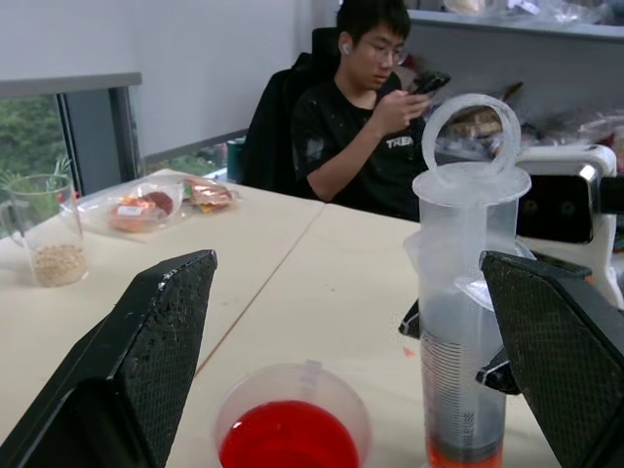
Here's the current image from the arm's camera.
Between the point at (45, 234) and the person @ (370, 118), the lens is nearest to the point at (45, 234).
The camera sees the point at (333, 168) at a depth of 1029 millimetres.
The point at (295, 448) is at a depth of 253 millimetres.
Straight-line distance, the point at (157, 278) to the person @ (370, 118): 980 millimetres.
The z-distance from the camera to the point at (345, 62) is 995 millimetres.
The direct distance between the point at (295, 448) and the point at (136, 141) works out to 969 millimetres.
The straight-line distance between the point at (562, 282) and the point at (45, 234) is 513 millimetres.
